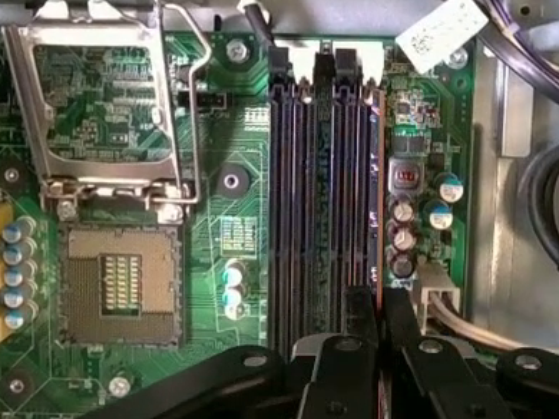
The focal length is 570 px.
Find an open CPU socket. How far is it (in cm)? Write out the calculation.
Position in the image: (118, 283)
Edges: (65, 284), (180, 286)
Span in the image = sqrt((180 - 65)^2 + (286 - 284)^2) = 115 px
True span ≈ 3.9 cm
Distance = focal length * true span / span in the image = 570 * 3.9 / 115 = 19.3 cm
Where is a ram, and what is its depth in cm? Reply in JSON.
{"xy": [381, 208], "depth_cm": 18.1}
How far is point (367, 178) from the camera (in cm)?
18.3
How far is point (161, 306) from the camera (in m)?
0.191
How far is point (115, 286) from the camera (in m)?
0.193
